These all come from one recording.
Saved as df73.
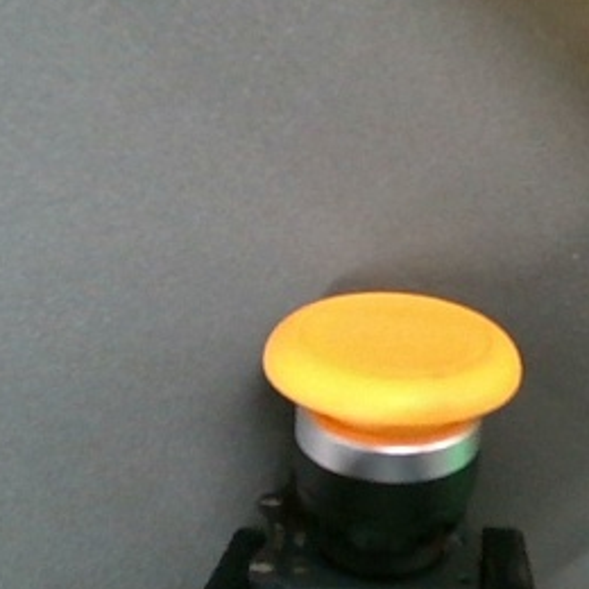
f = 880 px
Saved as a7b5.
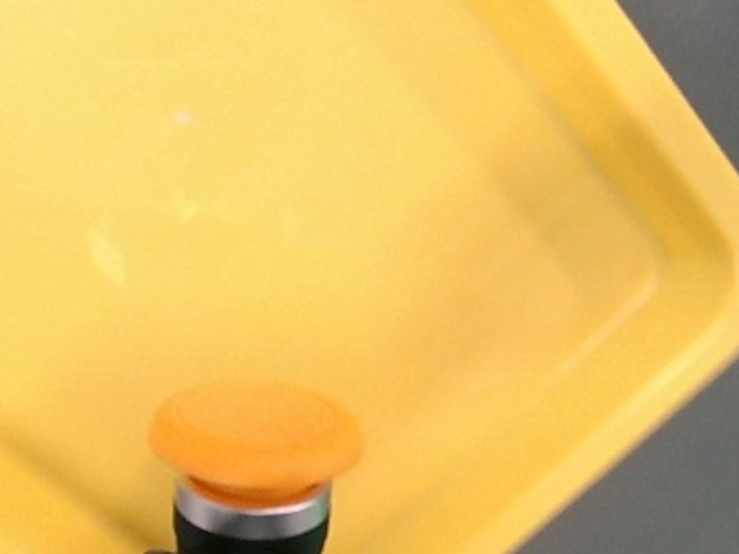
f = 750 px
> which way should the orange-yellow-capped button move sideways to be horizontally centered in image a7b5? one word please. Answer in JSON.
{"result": "right"}
